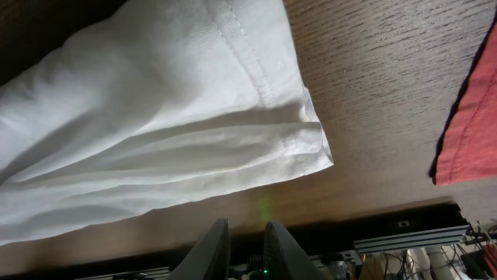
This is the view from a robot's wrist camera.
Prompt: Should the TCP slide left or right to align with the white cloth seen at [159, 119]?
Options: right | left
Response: left

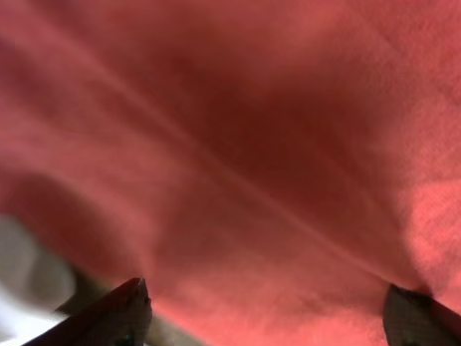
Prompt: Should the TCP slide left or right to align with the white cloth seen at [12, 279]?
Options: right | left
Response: left

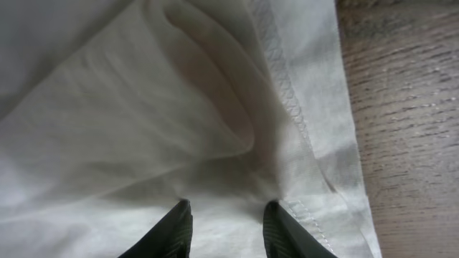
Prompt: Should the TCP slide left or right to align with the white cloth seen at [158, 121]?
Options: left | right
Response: left

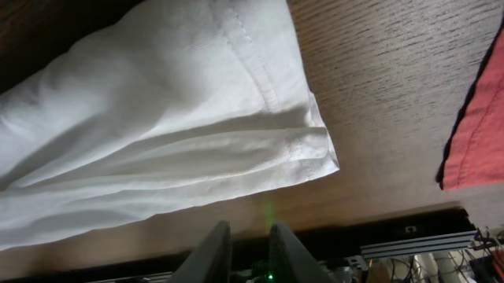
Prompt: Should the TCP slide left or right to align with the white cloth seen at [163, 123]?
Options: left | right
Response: left

